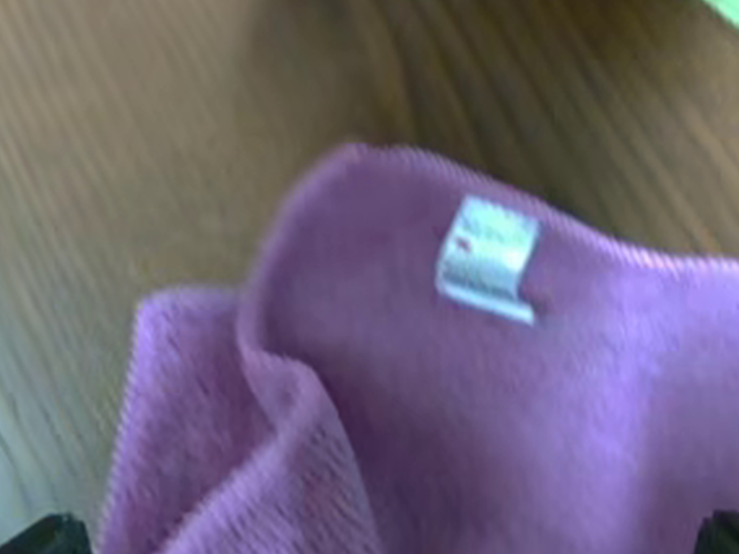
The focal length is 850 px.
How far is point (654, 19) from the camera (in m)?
0.28
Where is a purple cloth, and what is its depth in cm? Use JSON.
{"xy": [420, 477], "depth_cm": 18.5}
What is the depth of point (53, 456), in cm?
20.6
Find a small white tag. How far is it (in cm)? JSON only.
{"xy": [487, 240], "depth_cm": 20.0}
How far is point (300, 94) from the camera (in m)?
0.25
